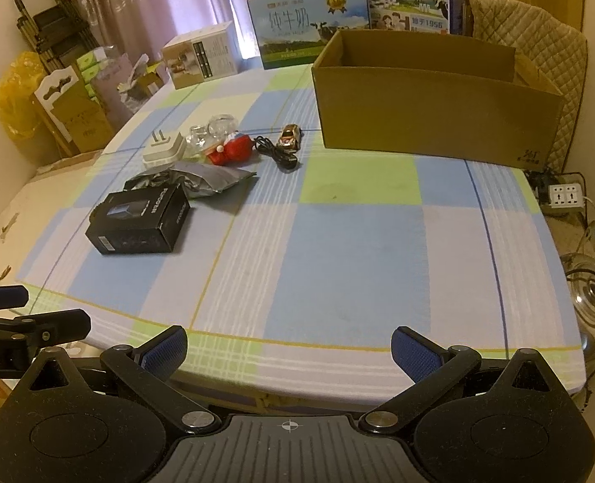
How far away from the viewer does the spot at (196, 17) sit? Answer in centimeters. Digits only. -> 133.6
Check which of the spot at (321, 310) and the spot at (517, 378) is farther from the camera. -> spot at (321, 310)
Find the distance between the spot at (64, 269) and the camera. Answer in centimeters. Digits only. -> 37.2
Say which is more distant from the camera: the spot at (463, 200) or the spot at (306, 61). -> spot at (306, 61)
how far away is the spot at (94, 267) from the camera in this shot
Answer in centimeters. Digits only. -> 36.3
